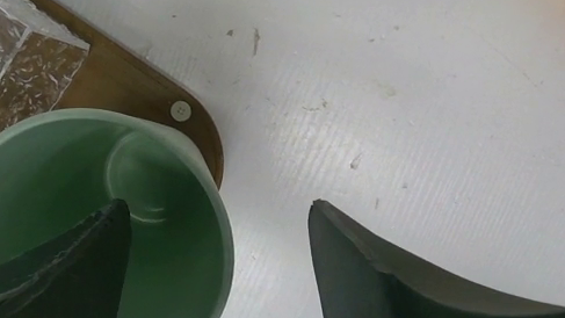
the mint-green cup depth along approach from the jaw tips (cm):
3.5
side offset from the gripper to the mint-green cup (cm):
6.9 left
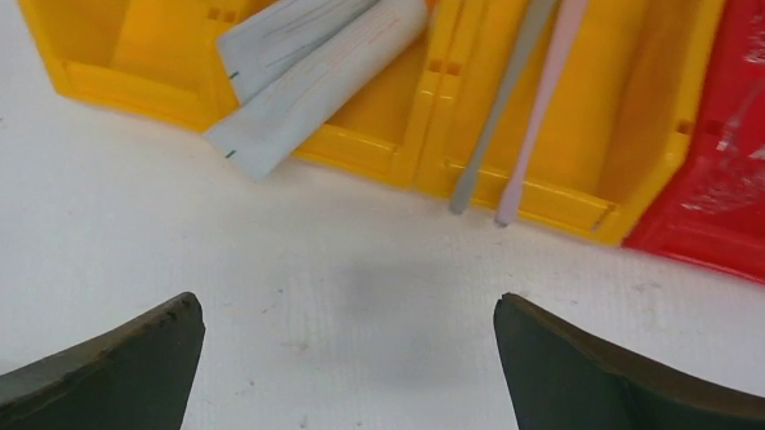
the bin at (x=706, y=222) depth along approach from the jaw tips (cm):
9.0
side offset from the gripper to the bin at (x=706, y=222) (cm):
18.2 right
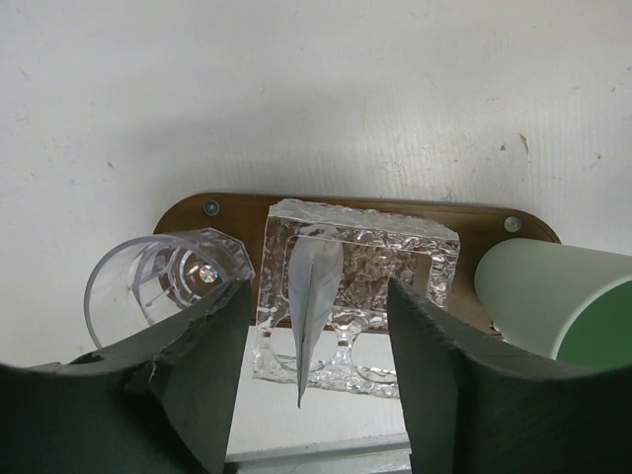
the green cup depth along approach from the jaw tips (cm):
0.7
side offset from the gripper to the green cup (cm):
10.5 right
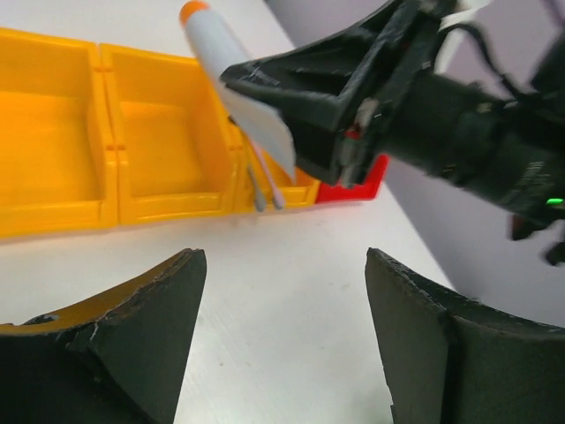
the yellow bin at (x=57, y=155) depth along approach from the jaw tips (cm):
19.0
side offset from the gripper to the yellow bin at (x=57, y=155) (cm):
23.5 left
